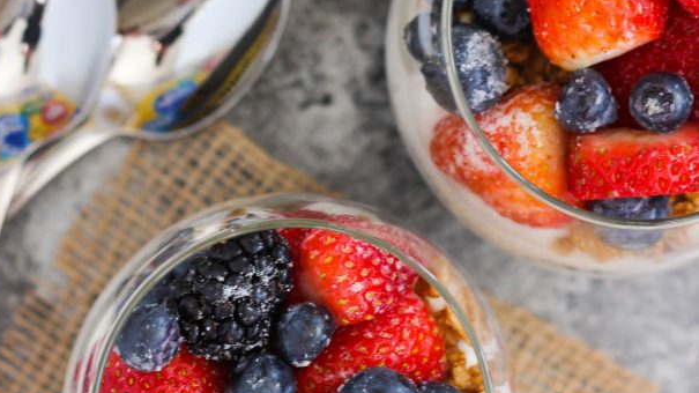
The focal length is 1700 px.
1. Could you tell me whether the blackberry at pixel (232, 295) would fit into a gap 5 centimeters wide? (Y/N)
Y
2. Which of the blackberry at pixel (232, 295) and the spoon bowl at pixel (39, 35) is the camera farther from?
the spoon bowl
